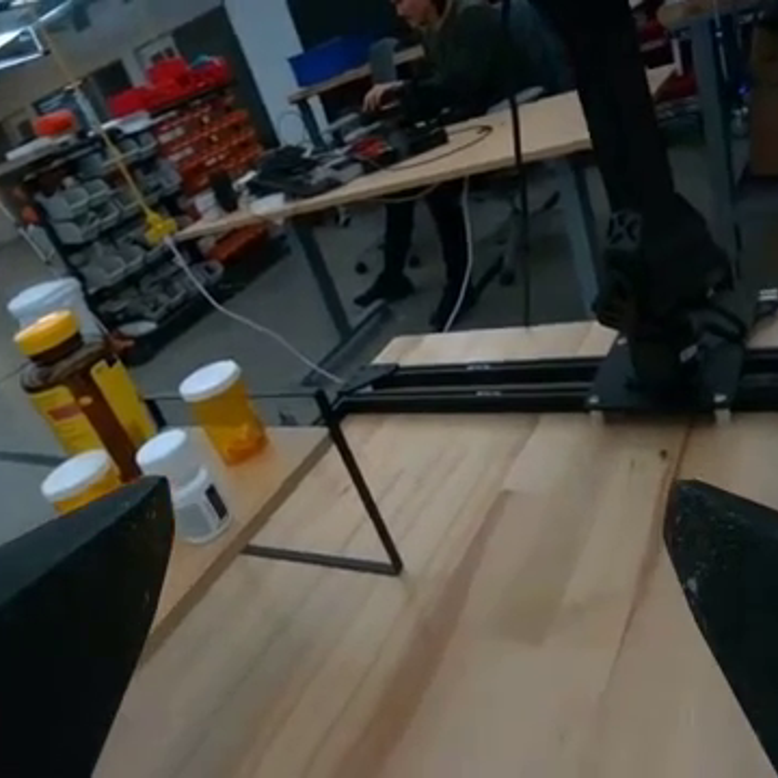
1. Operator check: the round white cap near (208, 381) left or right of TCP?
left
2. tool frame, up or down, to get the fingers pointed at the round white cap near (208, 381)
down
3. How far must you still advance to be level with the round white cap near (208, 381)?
38.1 cm
